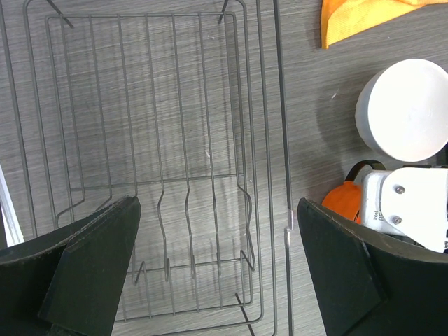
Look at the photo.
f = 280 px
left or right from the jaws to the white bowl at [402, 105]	right
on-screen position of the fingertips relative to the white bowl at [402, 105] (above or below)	below
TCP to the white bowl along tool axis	177 mm
